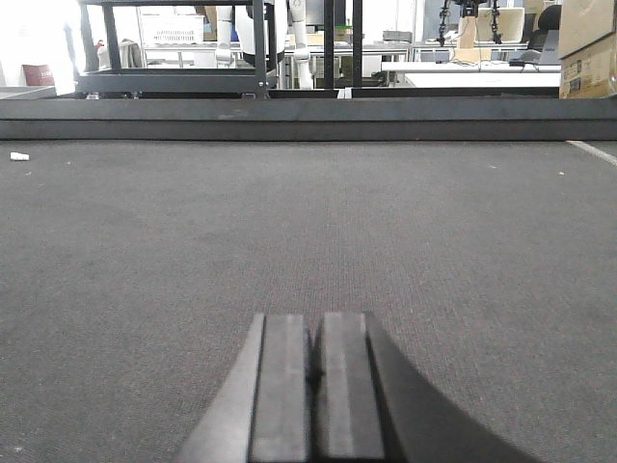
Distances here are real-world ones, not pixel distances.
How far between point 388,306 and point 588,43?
799 millimetres

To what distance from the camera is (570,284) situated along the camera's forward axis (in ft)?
1.395

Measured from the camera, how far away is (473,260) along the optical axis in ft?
1.535

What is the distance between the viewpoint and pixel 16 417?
0.952ft

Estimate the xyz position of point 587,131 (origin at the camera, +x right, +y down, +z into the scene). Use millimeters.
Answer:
(513, -154, 886)

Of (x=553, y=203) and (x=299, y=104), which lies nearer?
(x=553, y=203)

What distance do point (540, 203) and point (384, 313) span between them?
1.087 feet

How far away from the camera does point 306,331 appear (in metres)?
0.107

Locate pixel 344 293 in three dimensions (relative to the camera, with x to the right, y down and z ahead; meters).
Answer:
(0.031, 0.069, 0.415)

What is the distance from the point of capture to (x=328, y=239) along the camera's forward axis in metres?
0.520

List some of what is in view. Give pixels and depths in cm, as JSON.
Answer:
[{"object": "black rail", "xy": [308, 106], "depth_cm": 91.2}, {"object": "white scrap", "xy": [19, 156], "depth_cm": 83.8}, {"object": "dark tabletop", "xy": [464, 250], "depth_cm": 48.8}]

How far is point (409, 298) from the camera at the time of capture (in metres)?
0.407

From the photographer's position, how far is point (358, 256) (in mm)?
482

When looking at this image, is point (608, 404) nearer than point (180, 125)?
Yes

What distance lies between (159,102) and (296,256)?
1.929 feet

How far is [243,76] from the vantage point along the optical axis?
1.581 meters

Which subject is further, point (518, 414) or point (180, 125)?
point (180, 125)

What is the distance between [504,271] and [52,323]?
39.3cm
